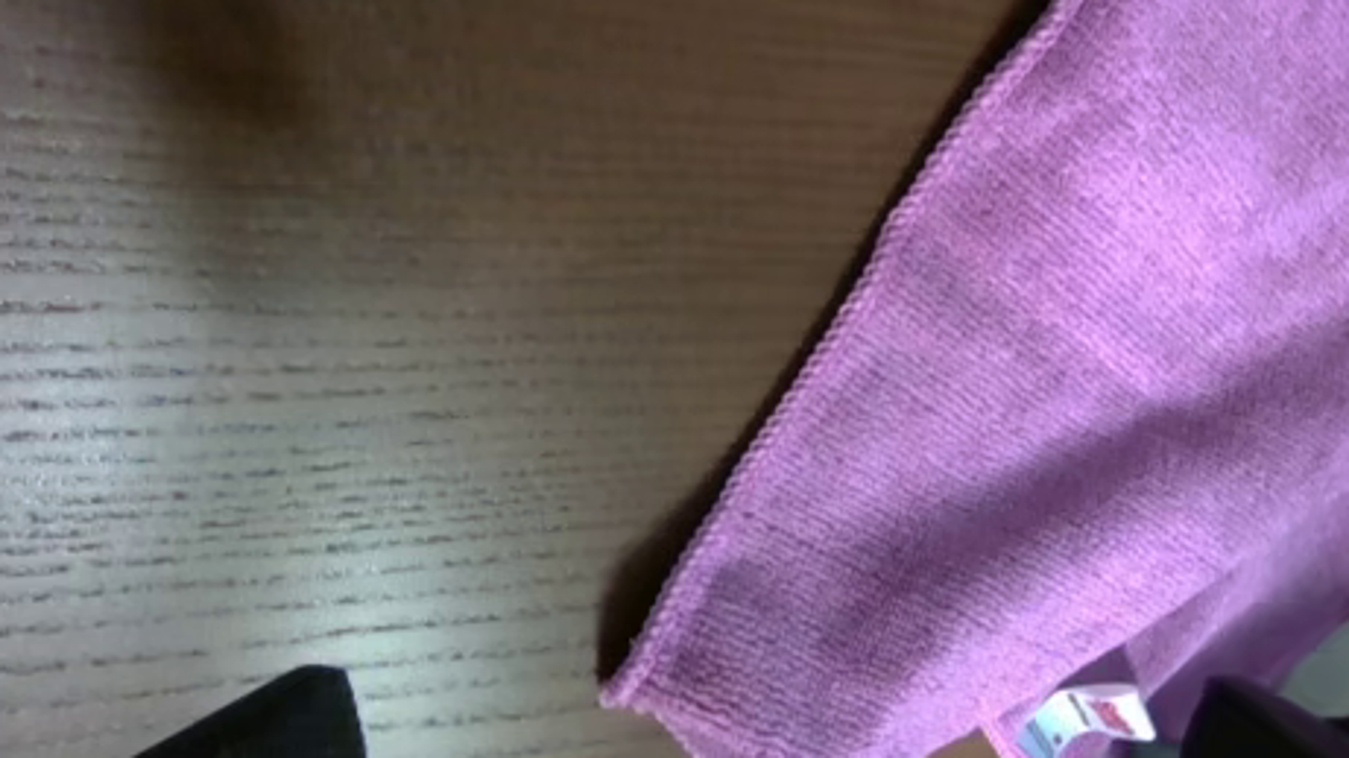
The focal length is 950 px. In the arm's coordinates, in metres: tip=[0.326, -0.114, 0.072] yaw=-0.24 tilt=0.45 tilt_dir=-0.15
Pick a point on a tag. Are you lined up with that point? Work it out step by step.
Tag: pixel (1090, 706)
Going straight down, the gripper lands at: (547, 398)
Error right in the picture: about 0.139 m
Error up in the picture: about -0.118 m
Picture right, in the arm's axes = (cos(yaw), sin(yaw)) = (cos(-0.24), sin(-0.24)) = (0.971, -0.238)
Picture up, in the arm's axes = (-sin(yaw), cos(yaw)) = (0.238, 0.971)
Move = error right * picture right + error up * picture up = 0.139 * (0.971, -0.238) + (-0.118) * (0.238, 0.971) = (0.107, -0.148) m
Target = tip + move = (0.326, -0.114) + (0.107, -0.148) = (0.433, -0.262) m
Distance to move = sqrt(0.107^2 + (-0.148)^2) = 0.183 m
Lined up (within 0.02 m)? 0.183 >= 0.02, so no
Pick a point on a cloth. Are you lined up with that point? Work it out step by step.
Cloth: pixel (1271, 291)
Going straight down, the gripper lands at: (547, 398)
Error right in the picture: about 0.174 m
Error up in the picture: about -0.002 m
Picture right, in the arm's axes = (cos(yaw), sin(yaw)) = (cos(-0.24), sin(-0.24)) = (0.971, -0.238)
Picture up, in the arm's axes = (-sin(yaw), cos(yaw)) = (0.238, 0.971)
Move = error right * picture right + error up * picture up = 0.174 * (0.971, -0.238) + (-0.002) * (0.238, 0.971) = (0.168, -0.043) m
Target = tip + move = (0.326, -0.114) + (0.168, -0.043) = (0.494, -0.157) m
Distance to move = sqrt(0.168^2 + (-0.043)^2) = 0.173 m
Lined up (within 0.02 m)? 0.173 >= 0.02, so no
